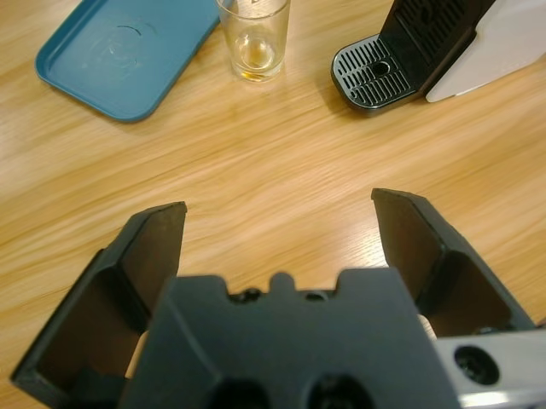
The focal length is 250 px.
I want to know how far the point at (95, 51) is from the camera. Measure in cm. 31 cm
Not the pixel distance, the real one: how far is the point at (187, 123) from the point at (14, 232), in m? 0.23 m
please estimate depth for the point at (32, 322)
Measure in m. 0.26 m
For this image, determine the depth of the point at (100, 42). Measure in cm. 31 cm
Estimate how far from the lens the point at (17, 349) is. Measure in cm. 25 cm
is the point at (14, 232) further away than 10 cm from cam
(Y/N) Y
